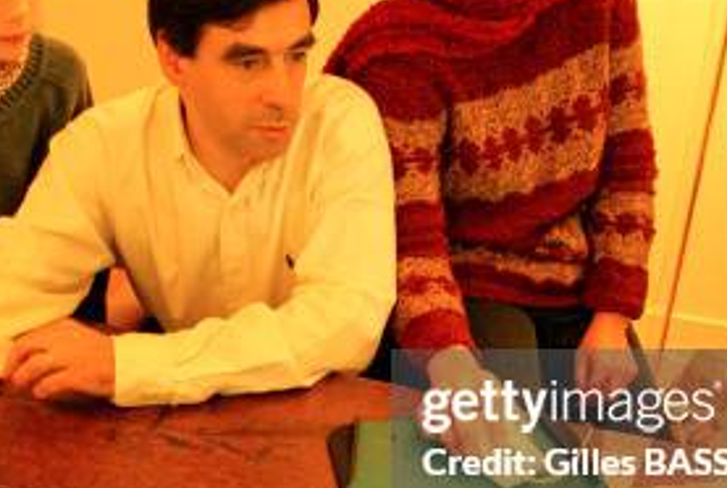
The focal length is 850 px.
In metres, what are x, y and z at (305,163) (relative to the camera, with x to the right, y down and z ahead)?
(-0.08, -0.11, 1.18)

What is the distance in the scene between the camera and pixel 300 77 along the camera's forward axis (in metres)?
1.11

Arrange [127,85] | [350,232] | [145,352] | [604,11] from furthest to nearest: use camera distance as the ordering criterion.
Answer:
[127,85] > [604,11] > [350,232] > [145,352]

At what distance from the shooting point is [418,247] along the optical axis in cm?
126

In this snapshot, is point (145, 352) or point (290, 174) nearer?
point (145, 352)

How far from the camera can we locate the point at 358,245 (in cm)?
109

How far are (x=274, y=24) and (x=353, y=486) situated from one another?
0.57 m

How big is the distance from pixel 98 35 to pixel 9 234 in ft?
5.62

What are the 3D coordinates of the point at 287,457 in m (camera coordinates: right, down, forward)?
(-0.08, 0.22, 0.86)

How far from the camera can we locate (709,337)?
2.63m

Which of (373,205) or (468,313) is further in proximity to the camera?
(468,313)

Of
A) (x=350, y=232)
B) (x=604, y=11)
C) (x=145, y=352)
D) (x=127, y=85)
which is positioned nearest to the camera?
(x=145, y=352)

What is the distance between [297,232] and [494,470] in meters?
0.48

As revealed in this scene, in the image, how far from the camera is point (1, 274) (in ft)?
3.31

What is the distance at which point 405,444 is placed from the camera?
2.90 feet

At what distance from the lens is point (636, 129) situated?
144cm

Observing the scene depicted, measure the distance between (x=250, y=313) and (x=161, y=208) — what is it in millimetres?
302

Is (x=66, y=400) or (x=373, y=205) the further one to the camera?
(x=373, y=205)

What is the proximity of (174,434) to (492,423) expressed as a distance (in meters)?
0.33

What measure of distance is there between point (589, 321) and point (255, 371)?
2.42 feet

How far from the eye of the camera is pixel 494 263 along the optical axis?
145 centimetres

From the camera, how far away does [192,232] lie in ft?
3.96

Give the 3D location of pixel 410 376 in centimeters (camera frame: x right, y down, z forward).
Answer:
(6, 18, 117)
